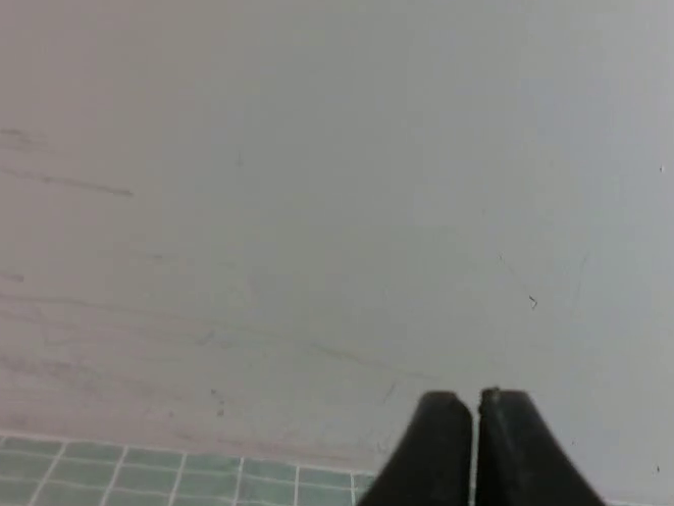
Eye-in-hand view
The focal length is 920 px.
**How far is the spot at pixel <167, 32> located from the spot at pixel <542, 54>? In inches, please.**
roughly 11.4 inches

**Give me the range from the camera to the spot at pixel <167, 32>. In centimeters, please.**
roughly 71.0 centimeters

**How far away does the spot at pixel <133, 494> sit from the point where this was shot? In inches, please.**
roughly 29.3 inches

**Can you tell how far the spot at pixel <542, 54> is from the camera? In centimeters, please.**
roughly 72.3 centimeters

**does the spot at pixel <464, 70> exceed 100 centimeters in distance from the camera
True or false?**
false

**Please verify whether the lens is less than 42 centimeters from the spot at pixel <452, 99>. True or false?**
false

